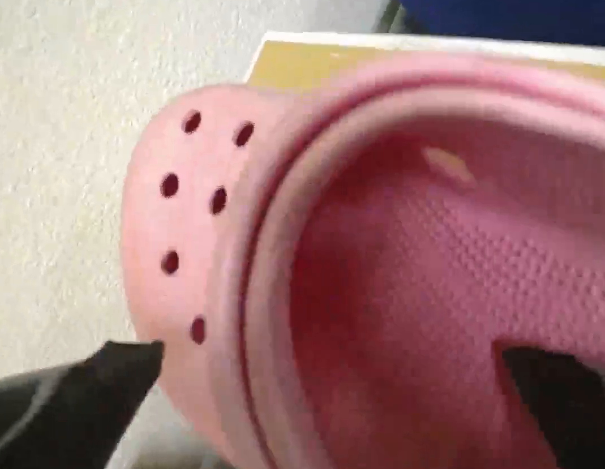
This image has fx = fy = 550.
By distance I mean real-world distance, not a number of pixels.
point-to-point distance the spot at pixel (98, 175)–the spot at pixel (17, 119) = 0.048m
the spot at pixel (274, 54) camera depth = 0.225m
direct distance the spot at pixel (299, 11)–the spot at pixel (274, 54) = 0.121m
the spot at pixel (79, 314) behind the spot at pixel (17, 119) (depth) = 0.049m
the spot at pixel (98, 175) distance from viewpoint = 0.276m
